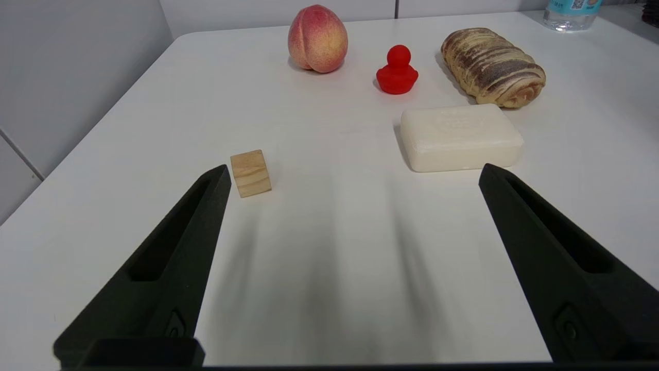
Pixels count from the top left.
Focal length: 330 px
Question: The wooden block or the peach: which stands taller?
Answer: It's the peach.

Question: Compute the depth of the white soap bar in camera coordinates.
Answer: Estimated at 258 millimetres.

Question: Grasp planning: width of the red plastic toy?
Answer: Close to 35 millimetres.

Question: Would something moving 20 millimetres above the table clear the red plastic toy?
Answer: no

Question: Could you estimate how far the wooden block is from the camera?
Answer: The camera is 247 millimetres from the wooden block.

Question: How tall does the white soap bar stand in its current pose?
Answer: Its top is 28 millimetres up.

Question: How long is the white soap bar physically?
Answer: That's around 90 millimetres.

